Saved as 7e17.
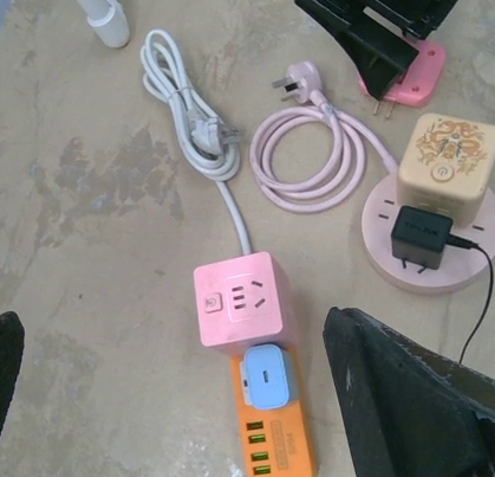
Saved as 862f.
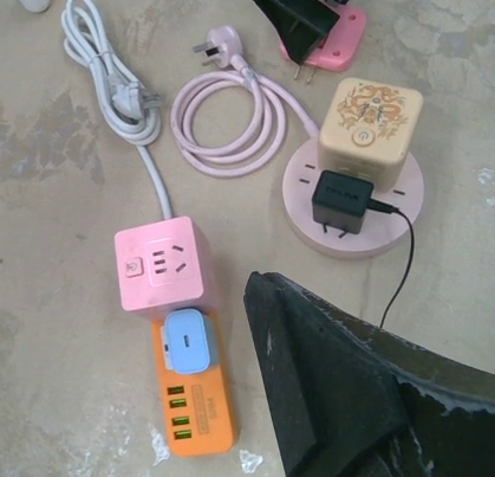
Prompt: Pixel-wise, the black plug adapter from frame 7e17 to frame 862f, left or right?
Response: Left

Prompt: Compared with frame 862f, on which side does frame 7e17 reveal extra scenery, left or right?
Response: Left

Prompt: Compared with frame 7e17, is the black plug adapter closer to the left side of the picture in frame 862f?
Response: Yes

